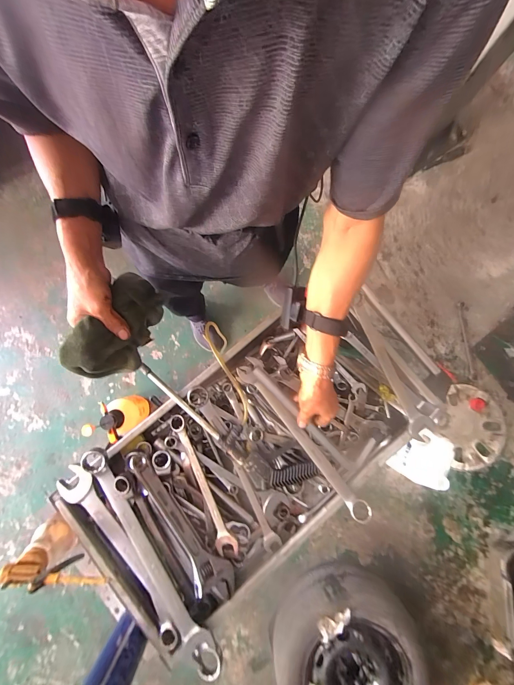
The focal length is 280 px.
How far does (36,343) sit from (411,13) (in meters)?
1.506

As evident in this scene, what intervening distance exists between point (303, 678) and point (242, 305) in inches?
53.51

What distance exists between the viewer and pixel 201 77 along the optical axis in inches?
6.77

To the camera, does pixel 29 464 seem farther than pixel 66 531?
Yes

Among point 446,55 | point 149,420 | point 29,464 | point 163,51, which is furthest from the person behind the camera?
point 29,464

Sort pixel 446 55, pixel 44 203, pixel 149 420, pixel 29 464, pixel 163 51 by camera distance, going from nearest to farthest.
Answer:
1. pixel 163 51
2. pixel 446 55
3. pixel 149 420
4. pixel 29 464
5. pixel 44 203

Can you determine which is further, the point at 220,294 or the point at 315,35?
the point at 220,294

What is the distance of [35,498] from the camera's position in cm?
111.2

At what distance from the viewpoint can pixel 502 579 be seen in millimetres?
1175

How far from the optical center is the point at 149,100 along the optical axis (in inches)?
7.15

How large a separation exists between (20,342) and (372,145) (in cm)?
149.8

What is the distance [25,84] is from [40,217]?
1.550 metres

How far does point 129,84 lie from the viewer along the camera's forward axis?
0.175 meters

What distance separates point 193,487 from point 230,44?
581 mm

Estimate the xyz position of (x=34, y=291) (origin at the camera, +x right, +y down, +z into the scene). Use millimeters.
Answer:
(-1007, -234, 1216)

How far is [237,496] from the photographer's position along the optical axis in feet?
1.769

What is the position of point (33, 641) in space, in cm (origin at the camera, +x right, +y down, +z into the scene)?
(-88.0, 116.6, 110.6)

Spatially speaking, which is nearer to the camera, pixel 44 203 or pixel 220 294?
pixel 220 294

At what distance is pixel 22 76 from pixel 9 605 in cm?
167.7

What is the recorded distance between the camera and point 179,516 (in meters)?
0.505

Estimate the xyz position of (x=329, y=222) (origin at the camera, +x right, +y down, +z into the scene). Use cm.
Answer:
(9.2, -15.5, 35.9)

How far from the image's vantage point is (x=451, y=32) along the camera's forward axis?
0.170 metres

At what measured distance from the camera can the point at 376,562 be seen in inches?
45.45
